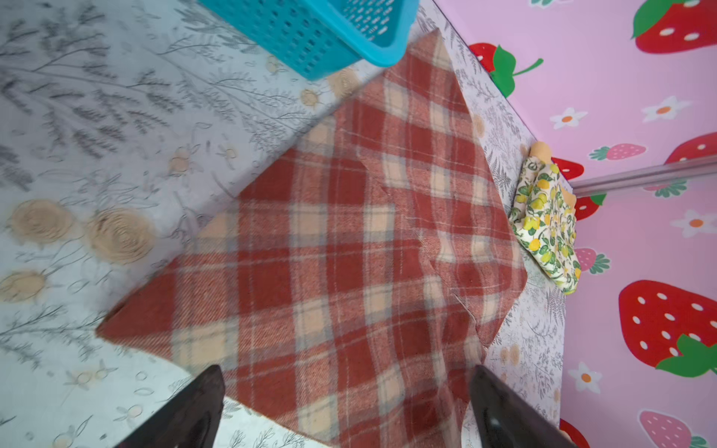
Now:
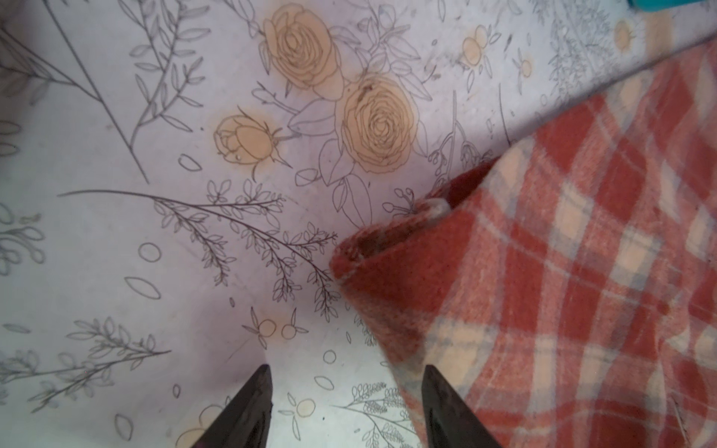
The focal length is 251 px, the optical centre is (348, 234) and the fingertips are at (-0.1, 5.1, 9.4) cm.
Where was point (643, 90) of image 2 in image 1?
[331, 128]
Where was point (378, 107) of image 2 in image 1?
[116, 226]
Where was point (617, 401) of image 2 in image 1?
[408, 312]
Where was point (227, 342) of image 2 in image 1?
[56, 396]
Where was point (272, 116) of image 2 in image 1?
[36, 265]
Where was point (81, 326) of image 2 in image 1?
out of view
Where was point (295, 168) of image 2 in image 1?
[66, 285]
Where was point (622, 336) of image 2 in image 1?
[391, 272]
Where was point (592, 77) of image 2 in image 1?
[293, 133]
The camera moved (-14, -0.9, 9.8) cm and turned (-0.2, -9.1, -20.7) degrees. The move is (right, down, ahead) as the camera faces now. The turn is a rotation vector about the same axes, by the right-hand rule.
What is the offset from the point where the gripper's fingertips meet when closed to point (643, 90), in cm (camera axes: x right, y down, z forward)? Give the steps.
Same point in image 1: (331, 128)
Lens distortion: small
Without the rotation = (331, 128) rotated by (0.2, 9.1, 20.7) degrees = (410, 134)
Disparity in x = 410 - 643 = -233 px
Pixels from centre = 410 - 348 = 62 px
Depth = (focal length · move right - pixels from centre · move ahead) / disparity = (251 · (-14) - 62 · 9.8) / (-233) = (-3514 - 607.6) / (-233) = -4121.6 / (-233) = 17.7 cm
Right of the camera ≈ 20.8 cm
Down from the camera ≈ -9.5 cm
Offset = (right, down, depth) - fingertips = (20.8, -9.5, 17.7) - (-0.1, 5.1, 9.4) = (20.9, -14.6, 8.3) cm
Is that point where the fingertips would close? no
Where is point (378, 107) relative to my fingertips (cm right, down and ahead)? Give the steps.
Same point in image 1: (116, 226)
Lens distortion: small
Without the rotation = (116, 226) rotated by (0.2, 9.1, 20.7) degrees = (195, 161)
Disparity in x = 195 - 378 = -183 px
Pixels from centre = 195 - 348 = -153 px
Depth = (focal length · move right - pixels from centre · move ahead) / disparity = (251 · (-14) - (-153) · 9.8) / (-183) = (-3514 - (-1499.4)) / (-183) = -2014.6 / (-183) = 11.0 cm
Right of the camera ≈ 1.3 cm
Down from the camera ≈ -5.2 cm
Offset = (right, down, depth) - fingertips = (1.3, -5.2, 11.0) - (-0.1, 5.1, 9.4) = (1.4, -10.3, 1.6) cm
Is that point where the fingertips would close? no
